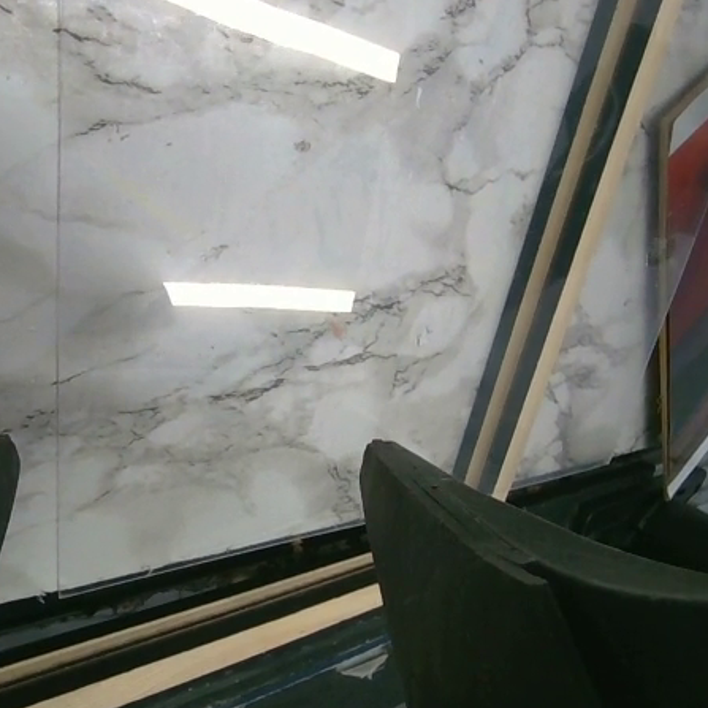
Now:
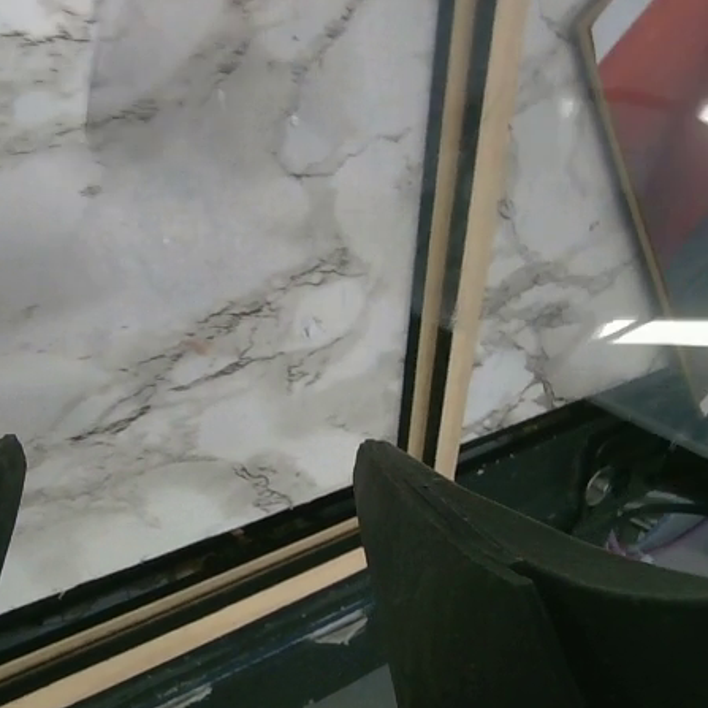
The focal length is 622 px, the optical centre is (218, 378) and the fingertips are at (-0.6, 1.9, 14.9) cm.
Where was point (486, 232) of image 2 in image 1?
[580, 277]
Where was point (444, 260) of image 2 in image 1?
[538, 296]
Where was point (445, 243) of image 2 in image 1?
[543, 280]
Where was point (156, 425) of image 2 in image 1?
[282, 401]
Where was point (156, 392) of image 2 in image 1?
[292, 366]
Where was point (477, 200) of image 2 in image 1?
[582, 244]
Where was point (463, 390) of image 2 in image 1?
[529, 425]
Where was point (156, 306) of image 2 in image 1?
[318, 278]
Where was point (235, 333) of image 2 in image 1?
[367, 324]
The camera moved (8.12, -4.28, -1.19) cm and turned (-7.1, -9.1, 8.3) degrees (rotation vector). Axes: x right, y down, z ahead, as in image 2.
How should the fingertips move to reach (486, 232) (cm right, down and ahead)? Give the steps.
Same point in image 1: (580, 277)
Lens distortion: small
Without the rotation = (580, 277) rotated by (7.1, 9.1, -8.3) degrees = (716, 111)
Disparity in x = 716 − 486 = 230 px
Pixels from centre = 716 − 218 = 498 px
Depth = (focal length × move right − pixels from centre × move ahead) / disparity = (622 × 8.12 − 498 × (-1.19)) / 230 = (5050.64 − (-592.62)) / 230 = 5643.26 / 230 = 24.5 cm
Right of the camera ≈ 10.7 cm
Down from the camera ≈ -5.8 cm
Offset = (right, down, depth) − fingertips = (10.7, -5.8, 24.5) − (-0.6, 1.9, 14.9) = (11.3, -7.7, 9.6) cm
Between the fingers? no
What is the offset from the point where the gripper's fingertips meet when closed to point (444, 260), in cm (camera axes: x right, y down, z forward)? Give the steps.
Same point in image 1: (538, 296)
Lens distortion: small
Without the rotation = (538, 296) rotated by (7.1, 9.1, -8.3) degrees = (664, 143)
Disparity in x = 664 − 444 = 220 px
Pixels from centre = 664 − 218 = 446 px
Depth = (focal length × move right − pixels from centre × move ahead) / disparity = (622 × 8.12 − 446 × (-1.19)) / 220 = (5050.64 − (-530.74)) / 220 = 5581.38 / 220 = 25.4 cm
Right of the camera = (x − centre x) × depth / focal length = (444 − 218) × 25.4 / 622 = 9.2 cm
Down from the camera = (y − centre y) × depth / focal length = (260 − 378) × 25.4 / 622 = -4.8 cm
Offset = (right, down, depth) − fingertips = (9.2, -4.8, 25.4) − (-0.6, 1.9, 14.9) = (9.8, -6.7, 10.5) cm
Between the fingers? no
